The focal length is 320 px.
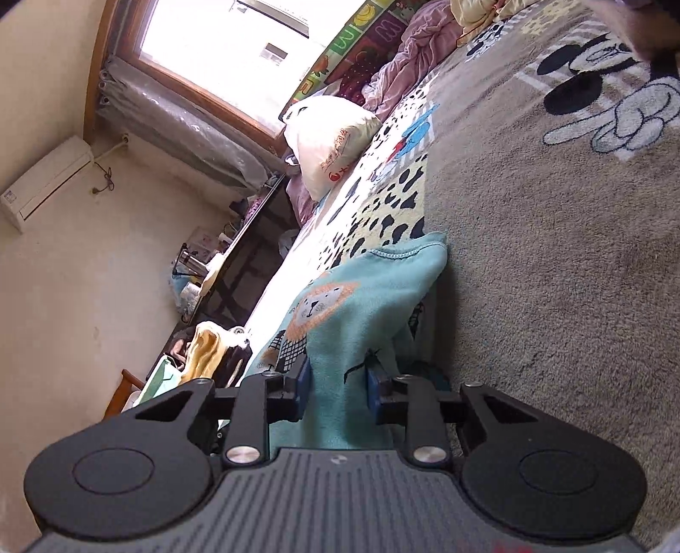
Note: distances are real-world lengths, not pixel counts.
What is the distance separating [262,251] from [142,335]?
3.489 feet

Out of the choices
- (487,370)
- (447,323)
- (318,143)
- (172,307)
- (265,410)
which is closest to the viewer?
(265,410)

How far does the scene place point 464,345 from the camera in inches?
6.69

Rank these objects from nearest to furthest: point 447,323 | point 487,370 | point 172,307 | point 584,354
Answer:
point 584,354 < point 487,370 < point 447,323 < point 172,307

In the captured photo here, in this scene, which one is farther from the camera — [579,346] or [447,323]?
[447,323]

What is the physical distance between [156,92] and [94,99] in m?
0.650

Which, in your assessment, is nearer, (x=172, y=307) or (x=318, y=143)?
(x=318, y=143)

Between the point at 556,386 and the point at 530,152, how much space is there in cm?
19.0

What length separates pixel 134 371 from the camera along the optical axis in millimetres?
1481

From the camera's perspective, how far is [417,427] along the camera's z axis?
0.066 m

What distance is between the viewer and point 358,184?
29.87 inches

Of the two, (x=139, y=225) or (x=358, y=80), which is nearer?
(x=358, y=80)

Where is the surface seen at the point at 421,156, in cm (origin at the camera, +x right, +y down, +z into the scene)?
(12.2, -18.1, 44.6)

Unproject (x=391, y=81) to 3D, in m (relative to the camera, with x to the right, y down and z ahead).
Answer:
(0.190, -0.718, 1.002)

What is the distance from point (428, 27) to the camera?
33.13 inches

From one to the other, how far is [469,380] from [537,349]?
4.2 cm

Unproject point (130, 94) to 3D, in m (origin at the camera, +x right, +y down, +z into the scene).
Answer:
(-1.389, -1.234, 1.532)

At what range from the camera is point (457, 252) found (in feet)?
0.757

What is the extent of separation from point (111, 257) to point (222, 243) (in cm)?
77.3

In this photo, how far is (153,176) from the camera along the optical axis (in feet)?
6.862

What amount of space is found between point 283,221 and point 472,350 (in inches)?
85.74

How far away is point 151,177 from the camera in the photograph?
2083mm

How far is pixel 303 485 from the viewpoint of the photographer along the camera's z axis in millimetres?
48
